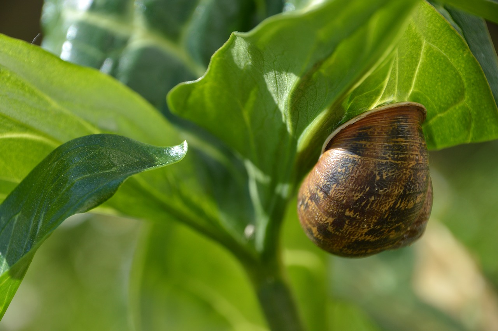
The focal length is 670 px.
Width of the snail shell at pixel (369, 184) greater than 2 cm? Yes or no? yes
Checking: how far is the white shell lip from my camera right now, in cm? It's roughly 12.0 cm from the lens.
